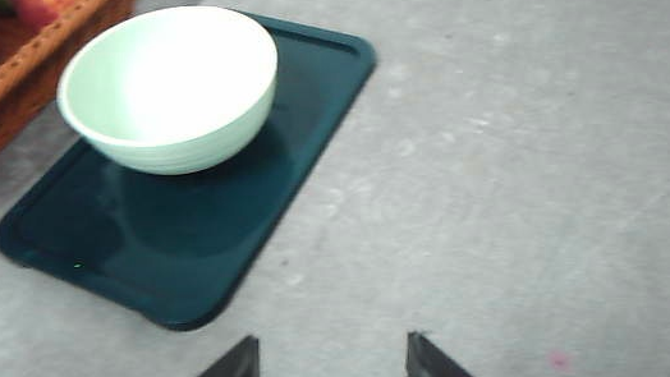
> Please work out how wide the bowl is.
13.5cm
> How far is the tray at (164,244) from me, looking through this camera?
35.4cm
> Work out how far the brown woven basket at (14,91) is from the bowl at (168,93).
10.3cm
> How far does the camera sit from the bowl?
41.3cm
